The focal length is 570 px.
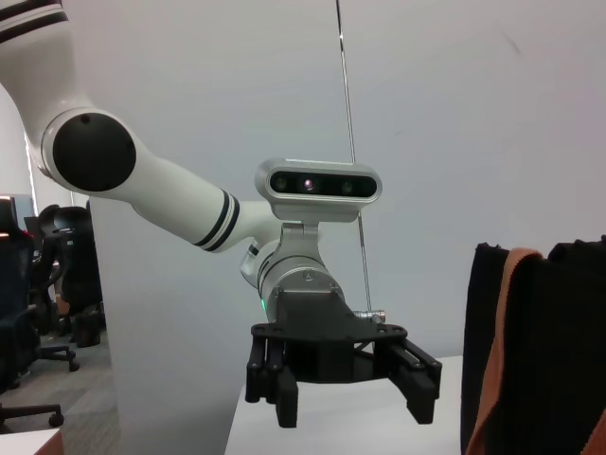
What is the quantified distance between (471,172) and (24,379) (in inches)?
121.95

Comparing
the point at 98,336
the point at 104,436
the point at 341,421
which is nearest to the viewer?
the point at 341,421

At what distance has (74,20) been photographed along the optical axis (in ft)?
2.652

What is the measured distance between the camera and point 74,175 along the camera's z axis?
16.24 inches

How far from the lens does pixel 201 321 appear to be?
2.810ft

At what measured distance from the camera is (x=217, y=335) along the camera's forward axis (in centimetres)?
85.8

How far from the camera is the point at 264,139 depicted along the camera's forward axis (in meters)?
0.826

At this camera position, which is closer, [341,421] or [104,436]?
[341,421]

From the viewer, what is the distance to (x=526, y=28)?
820 millimetres

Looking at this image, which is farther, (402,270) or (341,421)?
(402,270)

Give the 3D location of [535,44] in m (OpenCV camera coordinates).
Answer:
(0.320, -0.262, 0.822)

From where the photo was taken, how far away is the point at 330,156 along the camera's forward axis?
83.0 centimetres

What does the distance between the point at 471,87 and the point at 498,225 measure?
20.2cm

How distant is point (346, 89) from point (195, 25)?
0.230 metres

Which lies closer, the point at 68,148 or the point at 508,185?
the point at 68,148

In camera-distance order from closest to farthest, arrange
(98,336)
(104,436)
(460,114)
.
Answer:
(460,114) < (104,436) < (98,336)

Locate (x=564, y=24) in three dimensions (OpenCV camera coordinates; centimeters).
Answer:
(36.1, -29.0, 82.0)

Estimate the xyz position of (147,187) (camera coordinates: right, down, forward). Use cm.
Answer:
(-12.8, -3.3, 45.4)

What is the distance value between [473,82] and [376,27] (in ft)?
0.524

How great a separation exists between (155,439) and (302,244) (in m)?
0.566

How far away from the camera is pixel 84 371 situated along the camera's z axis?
10.625 ft

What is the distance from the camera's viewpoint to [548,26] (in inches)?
32.28

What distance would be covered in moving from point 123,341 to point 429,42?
0.624m
